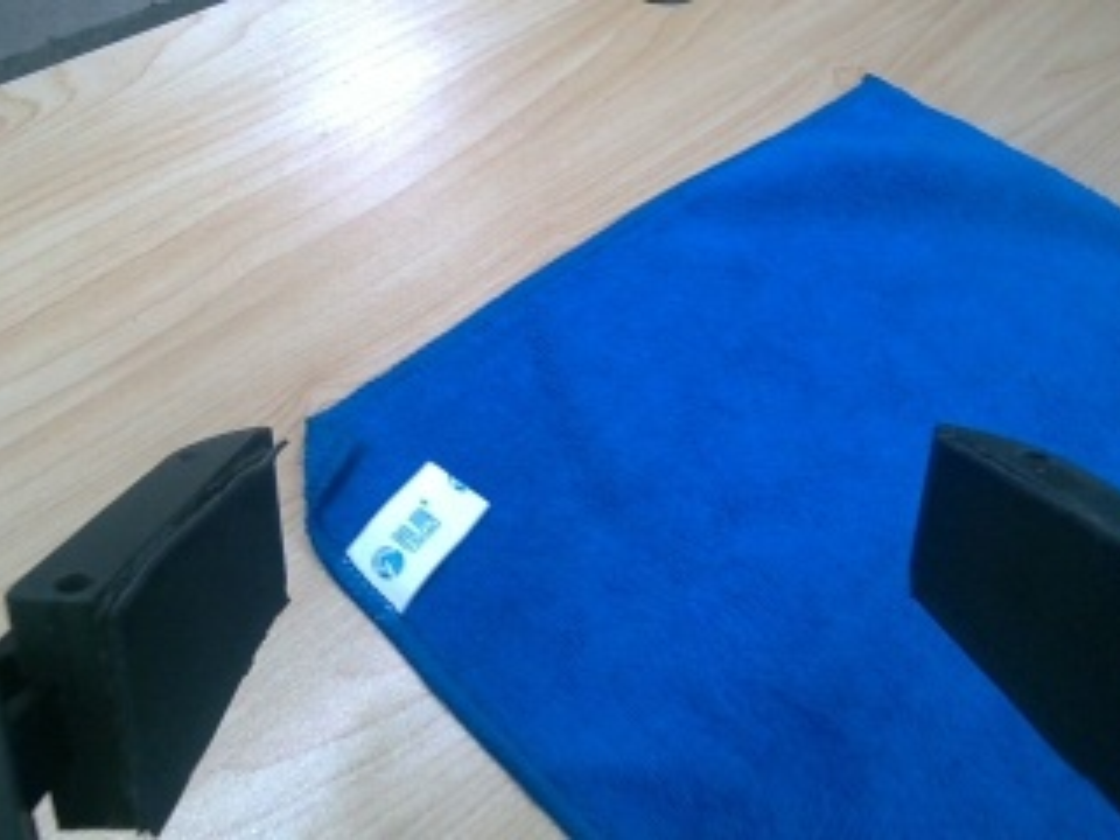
I'm trying to figure out the layout here. Is the small white label on the left or the right of the blue cloth at [873, 288] in the photo?
Answer:
Left.
Is the width of the small white label small enough for fingers that open to 4.9 centimeters? Return a boolean.
Answer:
True
Which vertical direction in the frame gets the blue cloth at [873, 288] over to the small white label?
Answer:
Down.
